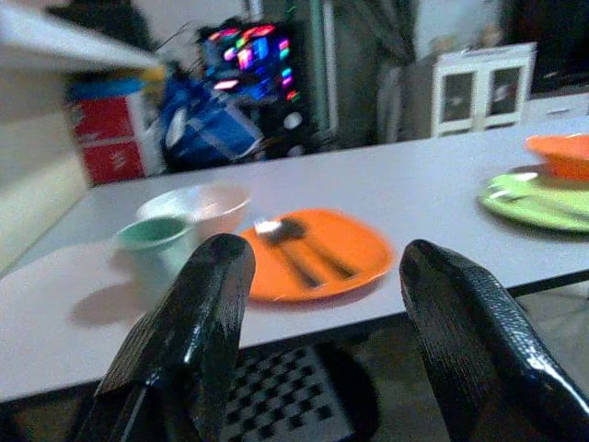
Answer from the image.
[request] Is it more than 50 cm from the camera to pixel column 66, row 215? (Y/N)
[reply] Y
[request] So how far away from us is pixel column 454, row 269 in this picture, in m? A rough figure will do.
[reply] around 0.08 m
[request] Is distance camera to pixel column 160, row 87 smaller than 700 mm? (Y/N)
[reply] N
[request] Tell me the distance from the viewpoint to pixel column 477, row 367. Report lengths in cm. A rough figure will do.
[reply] around 6 cm
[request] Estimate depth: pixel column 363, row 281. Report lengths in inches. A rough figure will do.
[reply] around 16 in
